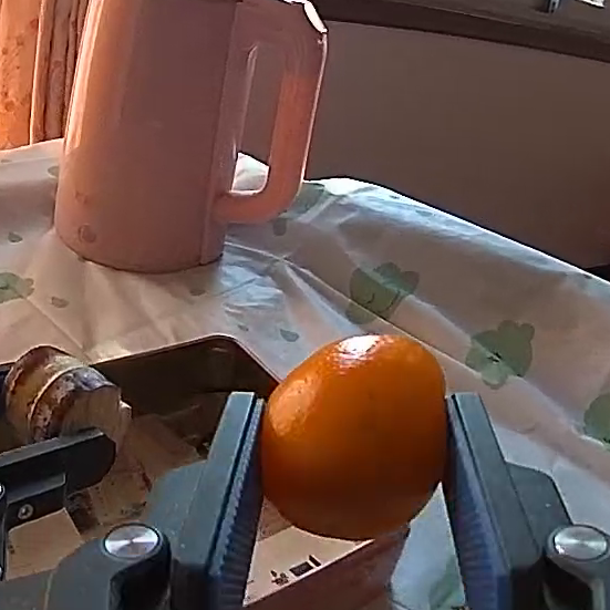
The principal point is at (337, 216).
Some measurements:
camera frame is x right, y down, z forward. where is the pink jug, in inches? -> (-4.3, -5.2, 16.4)
